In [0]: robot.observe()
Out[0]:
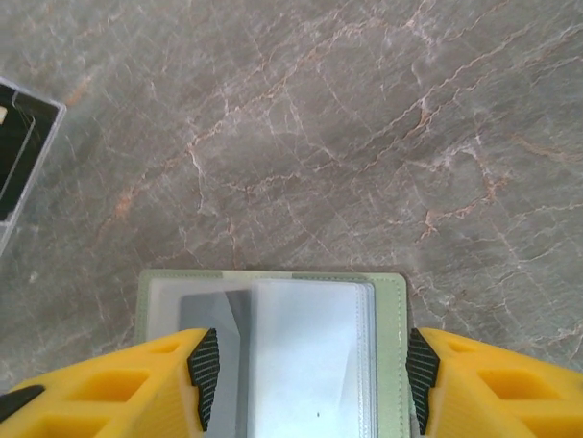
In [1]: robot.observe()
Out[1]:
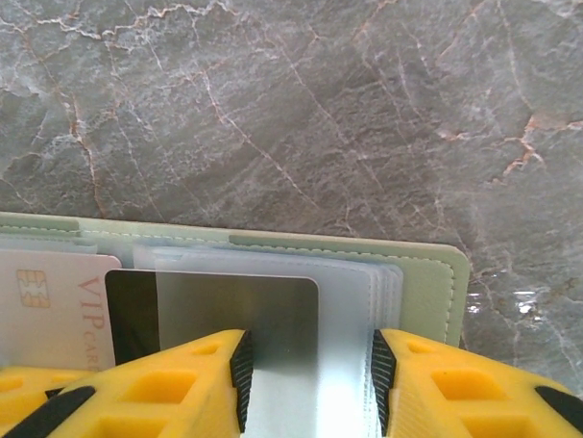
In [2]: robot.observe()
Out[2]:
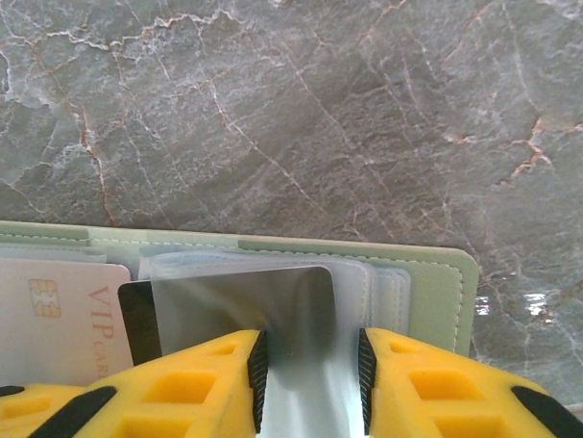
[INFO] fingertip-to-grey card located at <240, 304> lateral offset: left: 1.8 cm
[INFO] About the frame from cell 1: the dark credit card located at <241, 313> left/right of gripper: left
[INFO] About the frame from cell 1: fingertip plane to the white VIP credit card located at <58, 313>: 1.3 cm
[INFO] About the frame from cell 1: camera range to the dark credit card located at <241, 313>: 9.7 cm
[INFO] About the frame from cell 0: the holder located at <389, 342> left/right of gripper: right
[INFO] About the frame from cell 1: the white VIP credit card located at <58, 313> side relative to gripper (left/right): left
